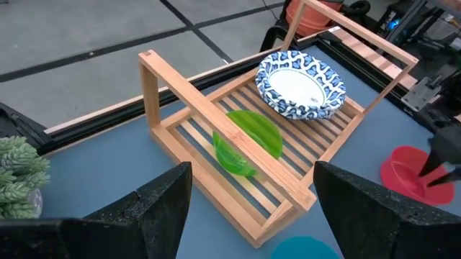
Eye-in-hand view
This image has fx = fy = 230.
Horizontally speaking, is the green bowl at <262, 129> right of the tool tip? Return a boolean.
true
Distance the end effector must still advance to come level with the green bowl at <262, 129>?
303 mm
